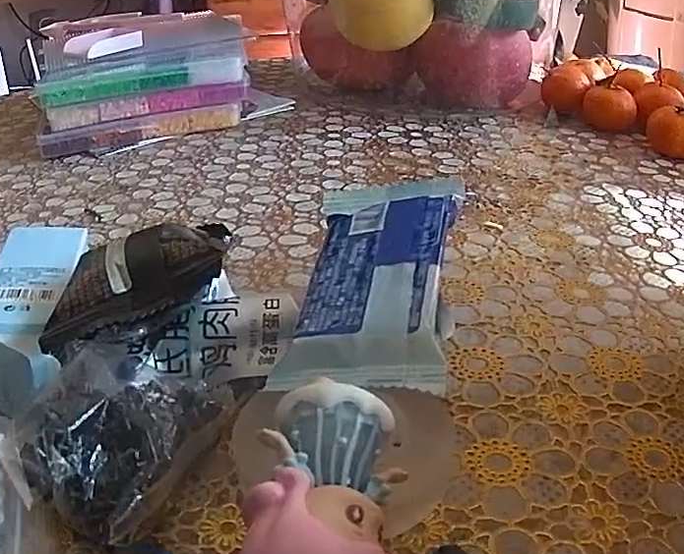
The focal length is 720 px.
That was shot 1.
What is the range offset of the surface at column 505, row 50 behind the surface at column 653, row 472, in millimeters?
262 millimeters.
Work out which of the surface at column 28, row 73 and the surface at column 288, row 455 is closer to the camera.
The surface at column 288, row 455.
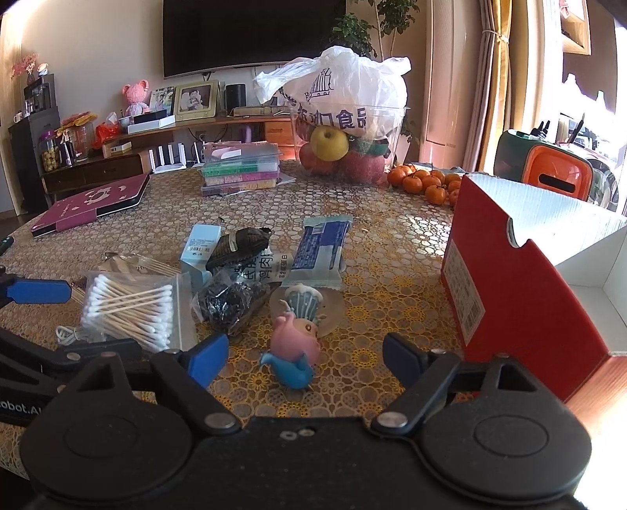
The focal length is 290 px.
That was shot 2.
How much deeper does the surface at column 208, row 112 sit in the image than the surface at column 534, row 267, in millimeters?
1547 millimeters.
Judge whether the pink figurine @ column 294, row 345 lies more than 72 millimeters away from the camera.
Yep.
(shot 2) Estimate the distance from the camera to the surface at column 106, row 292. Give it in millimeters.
185 millimeters.
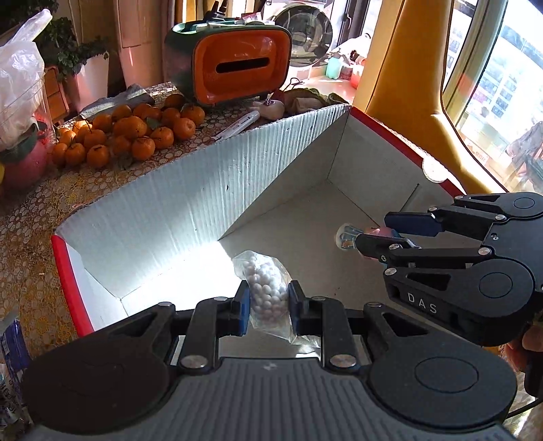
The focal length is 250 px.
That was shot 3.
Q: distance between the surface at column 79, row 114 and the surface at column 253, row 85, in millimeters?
354 millimeters.
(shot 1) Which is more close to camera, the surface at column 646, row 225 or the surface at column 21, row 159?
The surface at column 646, row 225.
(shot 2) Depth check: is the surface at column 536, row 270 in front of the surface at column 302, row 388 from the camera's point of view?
Yep.
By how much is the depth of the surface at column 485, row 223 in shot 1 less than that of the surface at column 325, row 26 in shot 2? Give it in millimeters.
956 millimeters.
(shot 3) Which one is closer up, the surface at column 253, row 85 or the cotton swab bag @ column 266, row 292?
The cotton swab bag @ column 266, row 292.
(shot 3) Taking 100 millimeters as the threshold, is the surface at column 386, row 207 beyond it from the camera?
Yep.
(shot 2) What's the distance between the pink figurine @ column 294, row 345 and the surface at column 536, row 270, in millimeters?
146 millimeters.
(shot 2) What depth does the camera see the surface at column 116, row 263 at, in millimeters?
225 millimeters.
